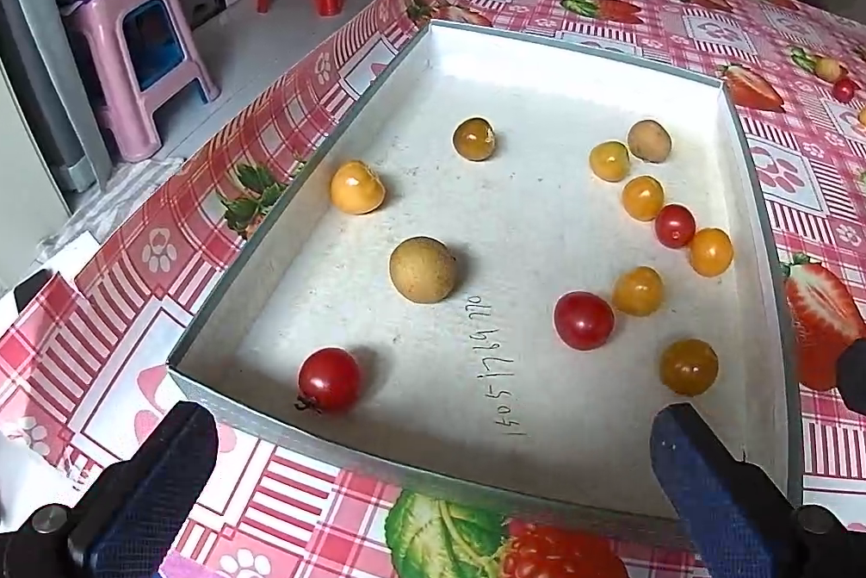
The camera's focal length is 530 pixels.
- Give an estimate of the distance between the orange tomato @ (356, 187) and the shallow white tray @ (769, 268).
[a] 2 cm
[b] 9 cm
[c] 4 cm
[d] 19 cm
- [d] 19 cm
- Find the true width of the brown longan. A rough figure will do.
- 3 cm
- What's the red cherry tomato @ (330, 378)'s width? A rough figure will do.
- 2 cm
